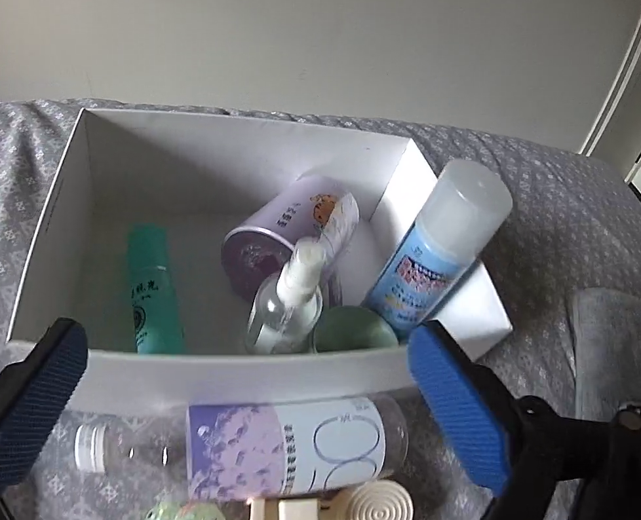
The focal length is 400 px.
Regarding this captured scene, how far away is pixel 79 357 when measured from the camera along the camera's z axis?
10.0 centimetres

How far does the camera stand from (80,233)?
0.282m

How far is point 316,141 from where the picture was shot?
0.339 metres

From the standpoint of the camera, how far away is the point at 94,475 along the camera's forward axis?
0.212 metres

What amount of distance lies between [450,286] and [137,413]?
23.1cm

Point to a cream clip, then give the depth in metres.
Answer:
(288, 518), 0.204 metres

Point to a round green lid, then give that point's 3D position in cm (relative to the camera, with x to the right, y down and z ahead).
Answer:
[354, 329], at (2.6, 5.2, 29.8)

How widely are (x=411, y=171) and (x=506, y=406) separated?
0.302 m

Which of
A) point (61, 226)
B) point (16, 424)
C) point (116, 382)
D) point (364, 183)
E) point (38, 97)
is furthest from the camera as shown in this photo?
point (38, 97)

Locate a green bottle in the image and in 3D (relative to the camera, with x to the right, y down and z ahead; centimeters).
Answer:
[151, 289], at (-12.5, 2.4, 28.4)

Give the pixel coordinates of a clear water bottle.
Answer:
(250, 440)

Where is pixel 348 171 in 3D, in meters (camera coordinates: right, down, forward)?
(0.027, -0.081, 0.371)

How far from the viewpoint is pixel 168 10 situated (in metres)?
0.818

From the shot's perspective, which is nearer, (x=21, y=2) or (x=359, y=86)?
(x=21, y=2)

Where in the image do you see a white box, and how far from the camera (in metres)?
[51, 223], 0.210 metres

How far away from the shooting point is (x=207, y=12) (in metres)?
0.854

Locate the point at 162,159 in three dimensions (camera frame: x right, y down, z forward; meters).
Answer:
(-0.131, -0.083, 0.313)

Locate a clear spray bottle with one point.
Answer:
(288, 298)

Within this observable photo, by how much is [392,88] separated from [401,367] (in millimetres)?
1125

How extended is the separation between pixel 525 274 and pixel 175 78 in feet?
3.192

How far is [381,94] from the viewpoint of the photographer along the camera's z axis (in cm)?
118.3

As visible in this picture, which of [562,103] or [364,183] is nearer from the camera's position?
[364,183]

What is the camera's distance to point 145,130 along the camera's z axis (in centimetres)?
28.7
